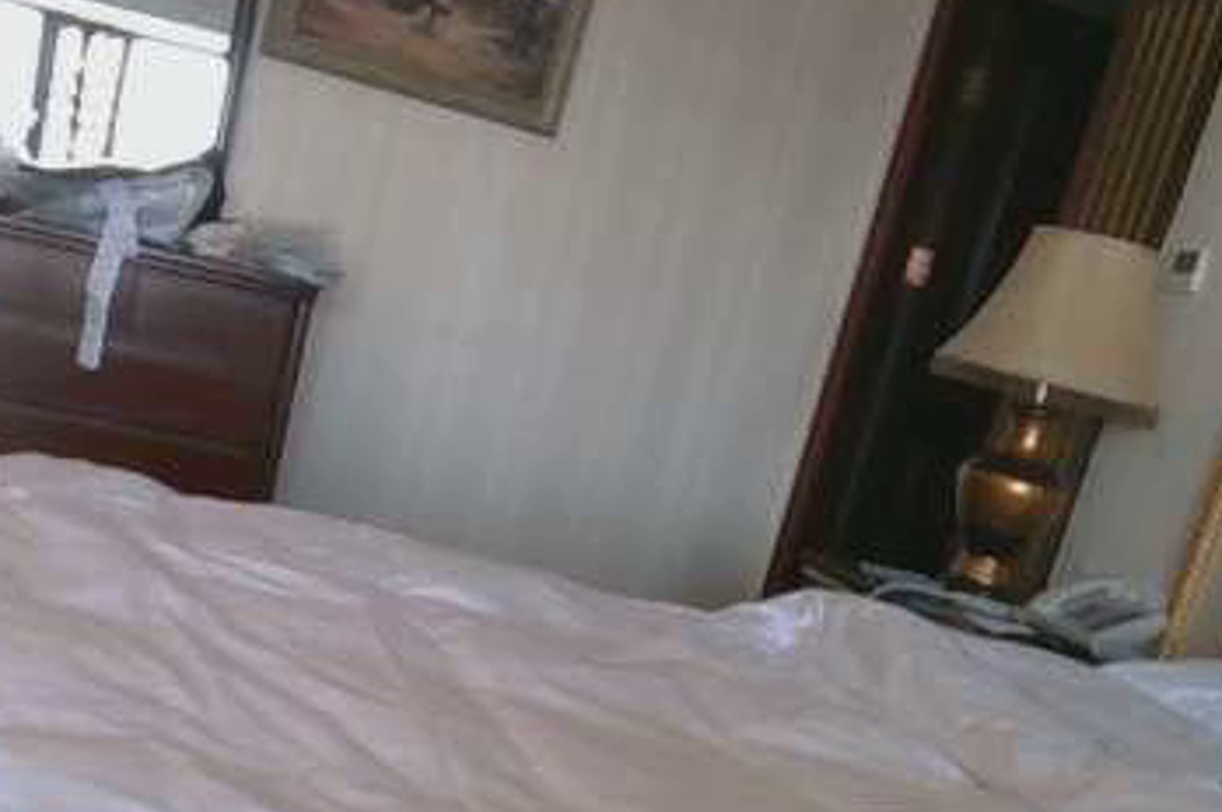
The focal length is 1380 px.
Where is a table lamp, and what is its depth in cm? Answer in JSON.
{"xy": [1059, 341], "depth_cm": 259.4}
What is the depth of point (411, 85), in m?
3.610
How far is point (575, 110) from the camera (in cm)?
372.0
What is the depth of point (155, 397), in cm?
321.6
